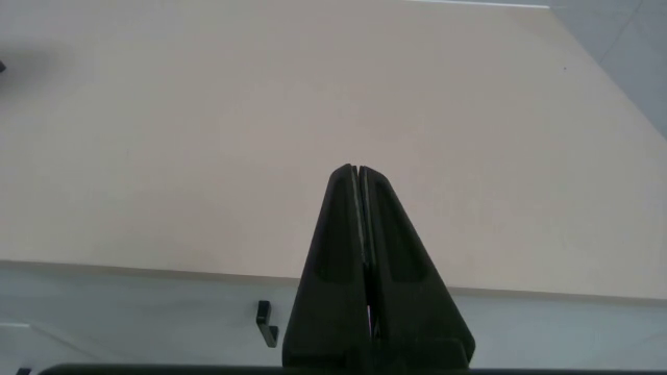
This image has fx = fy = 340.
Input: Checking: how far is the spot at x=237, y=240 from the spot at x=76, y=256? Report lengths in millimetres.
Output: Approx. 129 millimeters.
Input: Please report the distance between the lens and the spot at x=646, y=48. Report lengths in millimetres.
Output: Approx. 642 millimeters.
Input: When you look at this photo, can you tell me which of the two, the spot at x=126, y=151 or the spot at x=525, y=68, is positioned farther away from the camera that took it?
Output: The spot at x=525, y=68.
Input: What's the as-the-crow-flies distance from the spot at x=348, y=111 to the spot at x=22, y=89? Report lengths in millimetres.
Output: Approx. 370 millimeters.
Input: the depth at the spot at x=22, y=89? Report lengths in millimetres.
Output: Approx. 387 millimeters.
